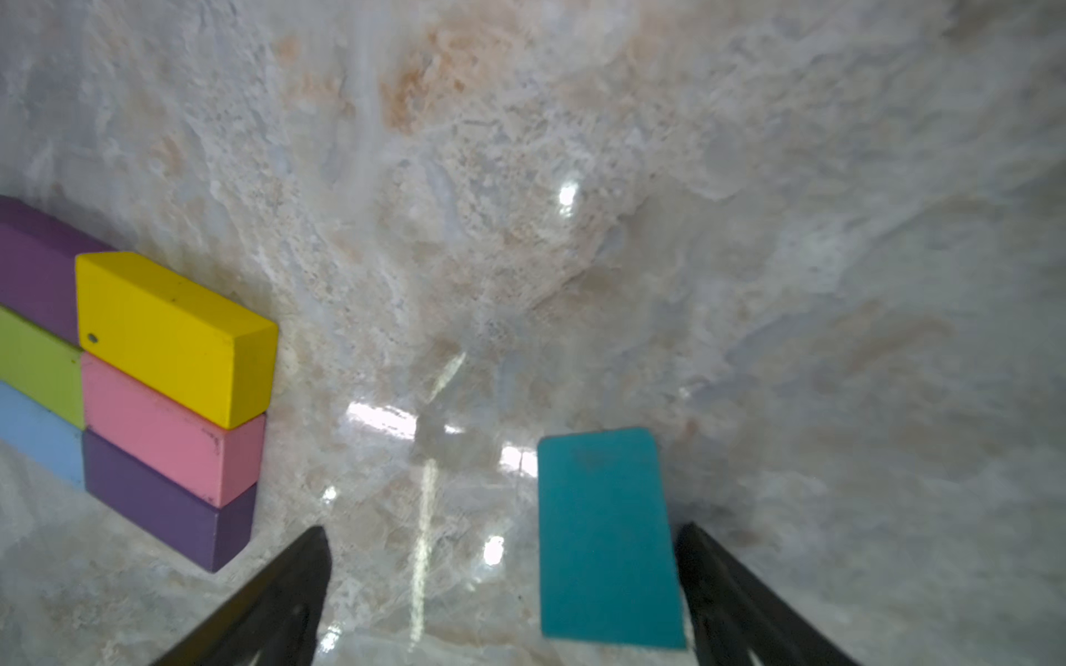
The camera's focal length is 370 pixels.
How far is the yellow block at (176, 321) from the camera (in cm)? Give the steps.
Real span ≈ 3.3 cm
Edge pixels: (146, 383), (196, 284)
Span in pixels = √((196 − 146)² + (383 − 284)²) = 111 px
Depth = focal length × real span / span in pixels = 370 × 3.3 / 111 = 11.0 cm
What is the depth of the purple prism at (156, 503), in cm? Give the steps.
Real span ≈ 6.3 cm
Edge pixels: (85, 480), (250, 533)
Span in pixels = √((250 − 85)² + (533 − 480)²) = 173 px
Depth = focal length × real span / span in pixels = 370 × 6.3 / 173 = 13.5 cm
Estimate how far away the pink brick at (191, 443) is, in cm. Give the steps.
Real span ≈ 6.1 cm
Edge pixels: (85, 406), (259, 467)
Span in pixels = √((259 − 85)² + (467 − 406)²) = 184 px
Depth = focal length × real span / span in pixels = 370 × 6.1 / 184 = 12.3 cm
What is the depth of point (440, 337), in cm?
10.3
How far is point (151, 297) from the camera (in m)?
0.107
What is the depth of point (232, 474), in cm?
12.3
